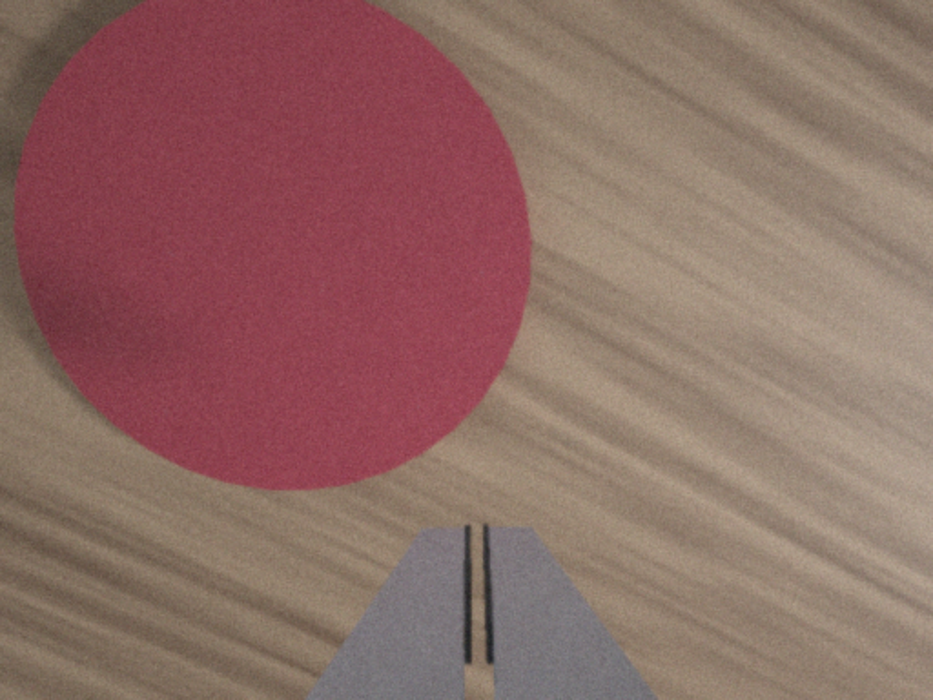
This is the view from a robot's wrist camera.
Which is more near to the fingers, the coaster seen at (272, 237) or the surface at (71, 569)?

the coaster seen at (272, 237)

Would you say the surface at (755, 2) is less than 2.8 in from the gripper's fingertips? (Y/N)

N

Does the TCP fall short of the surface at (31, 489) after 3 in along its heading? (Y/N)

N

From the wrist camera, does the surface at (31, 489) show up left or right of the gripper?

left

